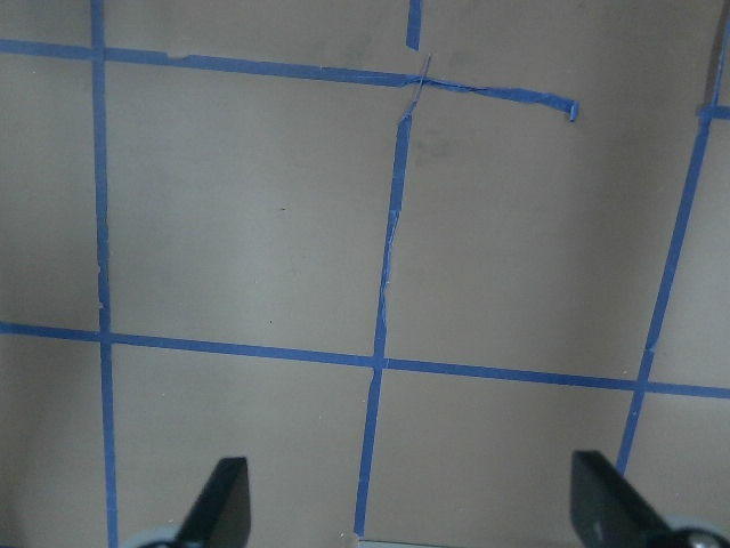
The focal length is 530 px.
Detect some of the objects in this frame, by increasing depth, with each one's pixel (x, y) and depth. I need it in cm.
- blue tape: [7, 46]; 41.6 cm
- blue tape: [305, 72]; 41.9 cm
- blue tape: [100, 139]; 43.4 cm
- blue tape: [400, 158]; 43.5 cm
- blue tape: [380, 338]; 47.5 cm
- blue tape: [6, 328]; 47.8 cm
- blue tape: [663, 388]; 48.3 cm
- blue tape: [371, 424]; 49.6 cm

